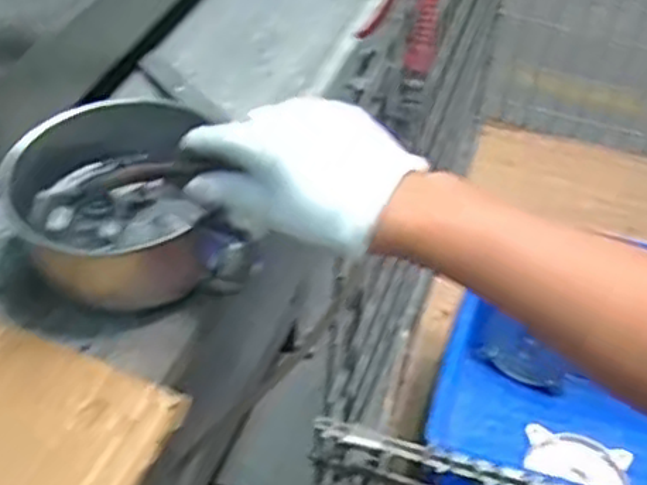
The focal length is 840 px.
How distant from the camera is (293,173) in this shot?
0.448 m

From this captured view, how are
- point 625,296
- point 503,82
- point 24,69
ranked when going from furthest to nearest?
point 503,82, point 24,69, point 625,296

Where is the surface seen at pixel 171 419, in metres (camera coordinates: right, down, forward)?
(-0.088, 0.102, 0.499)

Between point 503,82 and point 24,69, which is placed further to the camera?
point 503,82

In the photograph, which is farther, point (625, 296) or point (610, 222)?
point (610, 222)

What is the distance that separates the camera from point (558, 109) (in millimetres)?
1639

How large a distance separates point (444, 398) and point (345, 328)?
459 mm

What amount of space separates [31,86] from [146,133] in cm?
14.8

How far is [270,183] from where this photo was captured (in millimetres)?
454

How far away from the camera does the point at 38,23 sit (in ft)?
2.258

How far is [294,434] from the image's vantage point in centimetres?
131.5

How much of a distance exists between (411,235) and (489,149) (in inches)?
45.12

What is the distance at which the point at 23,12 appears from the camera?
0.698m

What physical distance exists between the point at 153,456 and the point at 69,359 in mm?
87

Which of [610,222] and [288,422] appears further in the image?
[610,222]

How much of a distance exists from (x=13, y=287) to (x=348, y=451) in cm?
41.8

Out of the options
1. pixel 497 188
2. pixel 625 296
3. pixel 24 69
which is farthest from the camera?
pixel 497 188

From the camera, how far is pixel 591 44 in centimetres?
157.6

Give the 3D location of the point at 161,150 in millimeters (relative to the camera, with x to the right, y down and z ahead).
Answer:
(-115, -65, 599)

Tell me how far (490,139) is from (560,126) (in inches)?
8.00

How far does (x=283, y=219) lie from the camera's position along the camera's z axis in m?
0.462

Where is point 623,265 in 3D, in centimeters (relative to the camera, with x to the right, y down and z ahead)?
(15.2, 1.1, 42.4)

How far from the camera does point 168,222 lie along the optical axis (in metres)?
0.596
